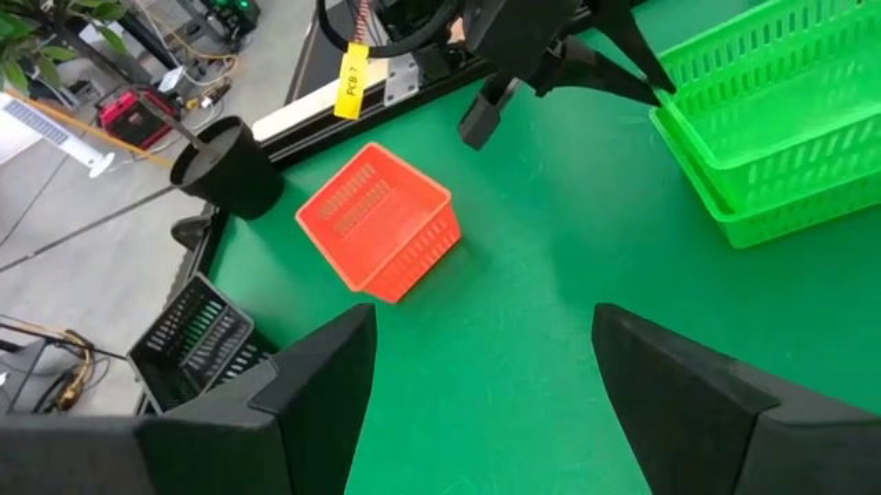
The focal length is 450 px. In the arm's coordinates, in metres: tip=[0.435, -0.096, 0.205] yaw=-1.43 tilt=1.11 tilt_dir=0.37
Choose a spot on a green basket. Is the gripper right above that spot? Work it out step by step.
Green basket: pixel (772, 110)
Spot straight below the gripper: below the image
Error right in the image ≈ 0.175 m
Error up in the image ≈ 0.235 m
Image right, in the arm's axes = (cos(yaw), sin(yaw)) = (cos(-1.43), sin(-1.43)) = (0.140, -0.990)
Image up, in the arm's axes = (-sin(yaw), cos(yaw)) = (0.990, 0.140)
Move = error right × image right + error up × image up = 0.175 × (0.140, -0.990) + 0.235 × (0.990, 0.140) = (0.257, -0.140) m
New position = tip + move = (0.435, -0.096) + (0.257, -0.140) = (0.692, -0.236) m
Length of the move = √(0.257² + (-0.140)²) = 0.293 m
Lined up (within 0.02 m)? 0.293 ≥ 0.02, so no
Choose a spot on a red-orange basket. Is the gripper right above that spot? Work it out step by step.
Red-orange basket: pixel (377, 219)
Spot straight below the gripper: below the image
Error right in the image ≈ -0.182 m
Error up in the image ≈ 0.290 m
Image right, in the arm's axes = (cos(yaw), sin(yaw)) = (cos(-1.43), sin(-1.43)) = (0.140, -0.990)
Image up, in the arm's axes = (-sin(yaw), cos(yaw)) = (0.990, 0.140)
Move = error right × image right + error up × image up = -0.182 × (0.140, -0.990) + 0.290 × (0.990, 0.140) = (0.262, 0.221) m
New position = tip + move = (0.435, -0.096) + (0.262, 0.221) = (0.697, 0.125) m
Length of the move = √(0.262² + 0.221²) = 0.343 m
Lined up (within 0.02 m)? 0.343 ≥ 0.02, so no
